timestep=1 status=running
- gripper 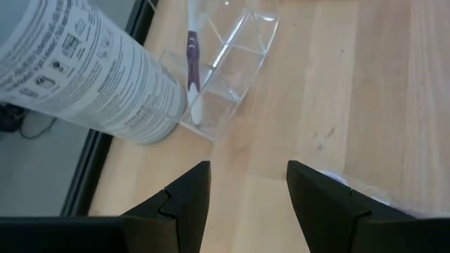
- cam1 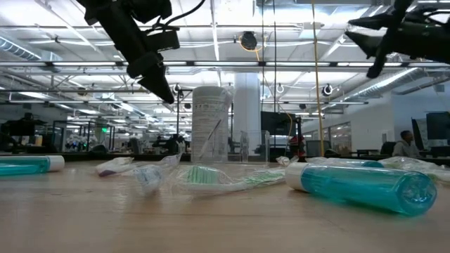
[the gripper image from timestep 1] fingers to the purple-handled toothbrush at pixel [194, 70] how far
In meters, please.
0.132 m

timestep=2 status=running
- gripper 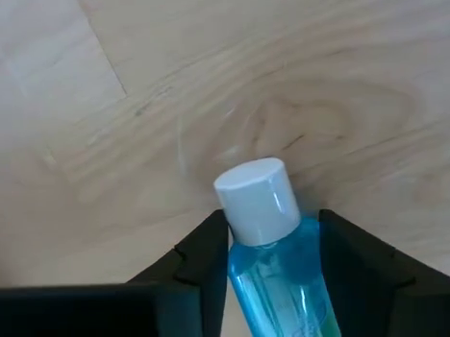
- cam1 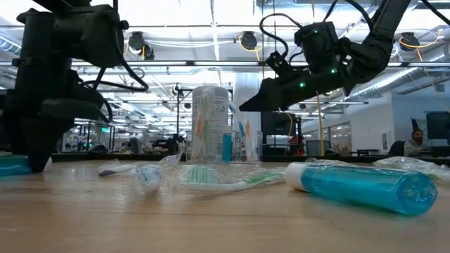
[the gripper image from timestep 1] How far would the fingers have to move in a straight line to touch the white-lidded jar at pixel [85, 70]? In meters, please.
0.148 m

